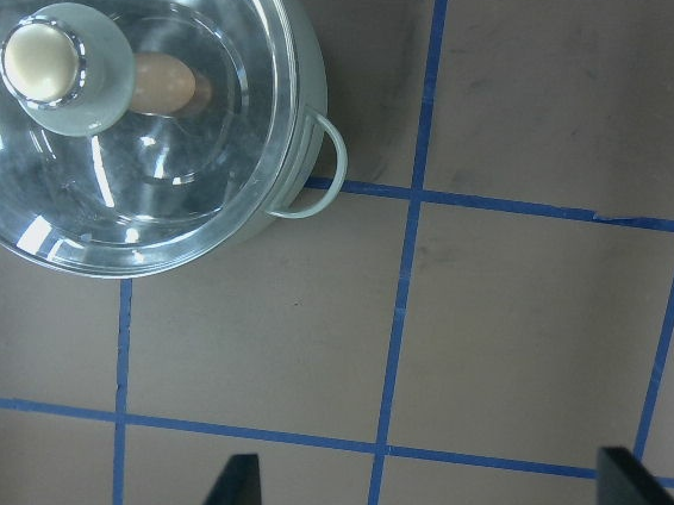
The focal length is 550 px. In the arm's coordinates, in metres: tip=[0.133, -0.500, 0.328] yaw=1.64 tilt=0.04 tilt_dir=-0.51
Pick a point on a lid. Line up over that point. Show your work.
Lid: pixel (148, 100)
Going straight down, the gripper lands at: (405, 278)
Offset right in the image ≈ -0.171 m
Offset up in the image ≈ 0.139 m
Image right, in the arm's axes = (cos(yaw), sin(yaw)) = (cos(1.64), sin(1.64)) = (-0.069, 0.998)
Image up, in the arm's axes = (-sin(yaw), cos(yaw)) = (-0.998, -0.069)
Move = offset right × image right + offset up × image up = -0.171 × (-0.069, 0.998) + 0.139 × (-0.998, -0.069) = (-0.127, -0.180) m
New position = tip + move = (0.133, -0.500) + (-0.127, -0.180) = (0.006, -0.680) m
Length of the move = √((-0.127)² + (-0.180)²) = 0.220 m
Lined up before moving (within 0.02 m)? 0.220 ≥ 0.02, so no
